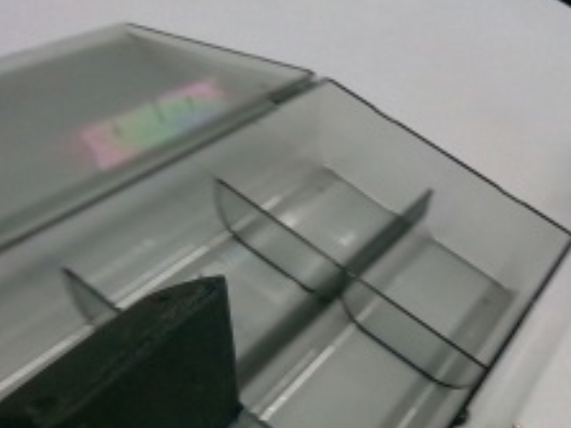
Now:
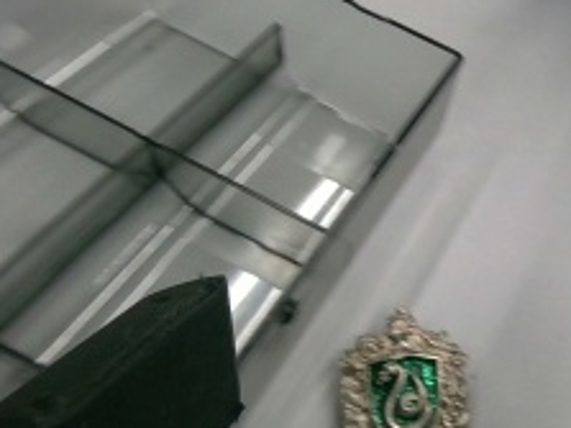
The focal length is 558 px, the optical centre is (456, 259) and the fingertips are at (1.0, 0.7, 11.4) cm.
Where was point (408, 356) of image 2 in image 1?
out of view
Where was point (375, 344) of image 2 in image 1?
out of view
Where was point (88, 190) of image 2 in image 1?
[283, 301]
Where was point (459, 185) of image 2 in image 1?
[549, 328]
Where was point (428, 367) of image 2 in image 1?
out of view
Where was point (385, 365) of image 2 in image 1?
out of view
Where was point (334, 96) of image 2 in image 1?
[461, 247]
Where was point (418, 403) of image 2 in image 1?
out of view
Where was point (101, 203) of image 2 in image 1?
[291, 313]
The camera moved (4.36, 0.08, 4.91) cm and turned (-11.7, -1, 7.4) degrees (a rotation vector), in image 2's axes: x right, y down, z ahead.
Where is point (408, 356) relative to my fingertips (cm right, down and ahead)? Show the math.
Match in image 1: out of view, so can't triangulate
Depth: about 14.4 cm
Right of the camera = (x - centre x) * depth / focal length = (408 - 456) * 14.4 / 558 = -1.2 cm
Down from the camera = (y - centre y) * depth / focal length = (356 - 259) * 14.4 / 558 = 2.5 cm
From the fingertips = (right, down, depth) - fingertips = (-1.2, 2.5, 14.4) - (1.0, 0.7, 11.4) = (-2.2, 1.8, 3.0) cm
If I closed now, would that point be between the fingertips? no
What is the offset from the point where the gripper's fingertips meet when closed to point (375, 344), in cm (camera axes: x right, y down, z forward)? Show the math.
Match in image 1: out of view, so can't triangulate
Depth: about 14.5 cm
Right of the camera = (x - centre x) * depth / focal length = (375 - 456) * 14.5 / 558 = -2.1 cm
Down from the camera = (y - centre y) * depth / focal length = (344 - 259) * 14.5 / 558 = 2.2 cm
From the fingertips = (right, down, depth) - fingertips = (-2.1, 2.2, 14.5) - (1.0, 0.7, 11.4) = (-3.1, 1.5, 3.1) cm
If I closed now, would that point be between the fingertips? no
